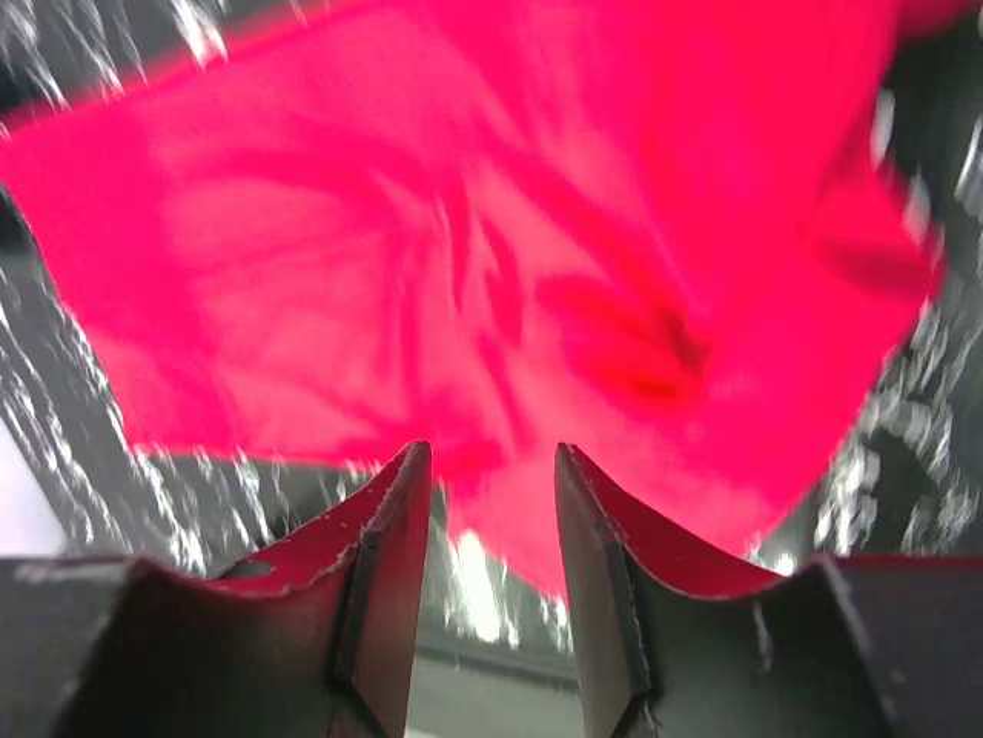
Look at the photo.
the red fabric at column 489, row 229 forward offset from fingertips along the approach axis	19.5 centimetres
